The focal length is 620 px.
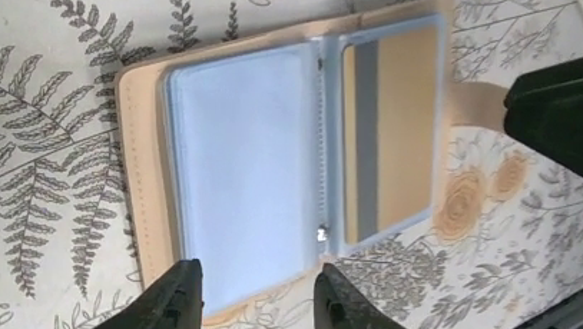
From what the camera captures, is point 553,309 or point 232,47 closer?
point 232,47

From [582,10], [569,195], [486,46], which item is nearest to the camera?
[486,46]

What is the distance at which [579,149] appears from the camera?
0.186 meters

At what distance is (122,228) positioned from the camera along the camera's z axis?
0.675 feet

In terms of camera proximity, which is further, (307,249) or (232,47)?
(307,249)

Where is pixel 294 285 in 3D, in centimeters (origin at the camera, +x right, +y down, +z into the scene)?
(0.1, 5.3, 26.6)

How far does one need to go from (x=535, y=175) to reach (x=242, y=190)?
21.0 centimetres

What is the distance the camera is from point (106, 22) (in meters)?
0.184

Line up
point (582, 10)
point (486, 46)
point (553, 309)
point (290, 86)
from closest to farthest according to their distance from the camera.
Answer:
point (290, 86) < point (486, 46) < point (582, 10) < point (553, 309)

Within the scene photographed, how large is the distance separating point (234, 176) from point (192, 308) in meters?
0.106

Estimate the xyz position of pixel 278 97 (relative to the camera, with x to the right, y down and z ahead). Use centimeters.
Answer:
(-0.5, -2.4, 22.7)

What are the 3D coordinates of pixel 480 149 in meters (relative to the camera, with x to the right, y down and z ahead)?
(0.097, -0.007, 0.322)

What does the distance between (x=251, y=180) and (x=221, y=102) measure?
0.034 m

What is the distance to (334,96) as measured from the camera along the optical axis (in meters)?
0.241

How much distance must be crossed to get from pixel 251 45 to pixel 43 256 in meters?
0.099

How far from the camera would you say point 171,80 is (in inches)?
7.71

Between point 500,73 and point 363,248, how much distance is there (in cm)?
11.5

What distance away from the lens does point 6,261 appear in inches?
7.24

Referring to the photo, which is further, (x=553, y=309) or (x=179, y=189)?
(x=553, y=309)

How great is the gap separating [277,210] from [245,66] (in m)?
0.059

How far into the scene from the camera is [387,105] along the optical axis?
257mm

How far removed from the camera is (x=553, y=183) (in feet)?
1.252

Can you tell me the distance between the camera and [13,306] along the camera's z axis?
18.9cm
